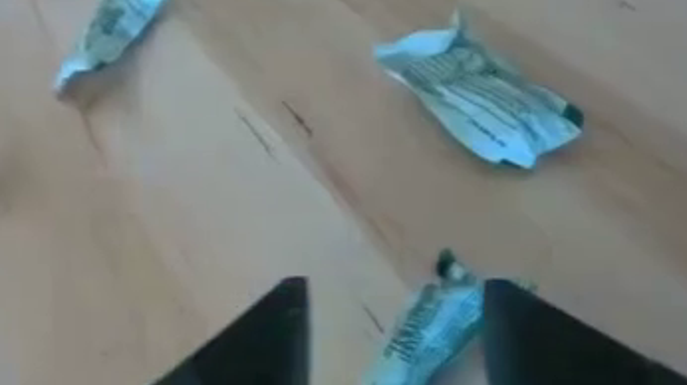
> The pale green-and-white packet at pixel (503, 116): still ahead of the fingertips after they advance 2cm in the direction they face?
Yes.
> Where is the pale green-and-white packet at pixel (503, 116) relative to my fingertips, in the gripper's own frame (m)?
0.029m to the right / 0.020m up / 0.055m forward.
